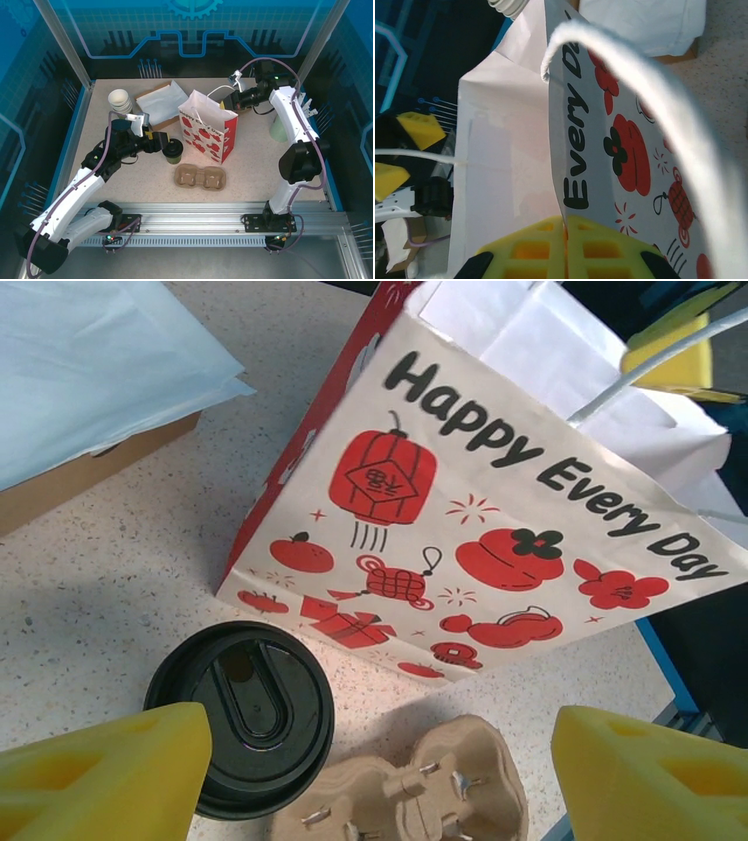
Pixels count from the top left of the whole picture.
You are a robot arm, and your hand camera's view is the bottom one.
The side of the gripper that the bag near (491,514) is on is the right.
Relative to the jaws, the side-to-side position of the black lid near (241,712) is 61mm left.
Only counting the approach direction, the bag near (491,514) is forward of the fingertip plane by 130mm.
